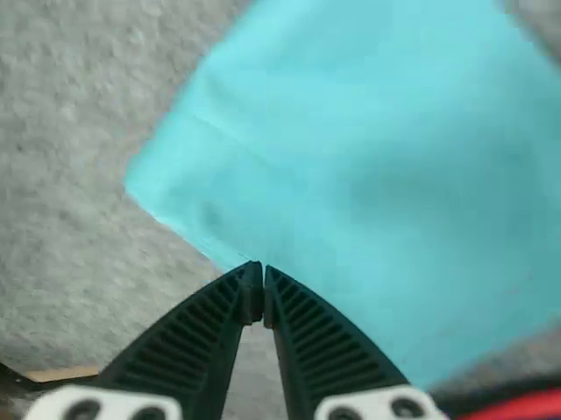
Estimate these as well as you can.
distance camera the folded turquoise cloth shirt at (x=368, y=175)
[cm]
Depth: 17.8 cm.
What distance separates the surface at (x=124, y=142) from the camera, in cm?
Somewhere near 17.9 cm.
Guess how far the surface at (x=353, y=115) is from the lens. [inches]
It's 6.6 in away.
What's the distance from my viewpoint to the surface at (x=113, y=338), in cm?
23.8 cm.
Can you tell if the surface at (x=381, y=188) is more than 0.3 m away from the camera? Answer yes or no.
No
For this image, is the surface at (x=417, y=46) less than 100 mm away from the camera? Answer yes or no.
No
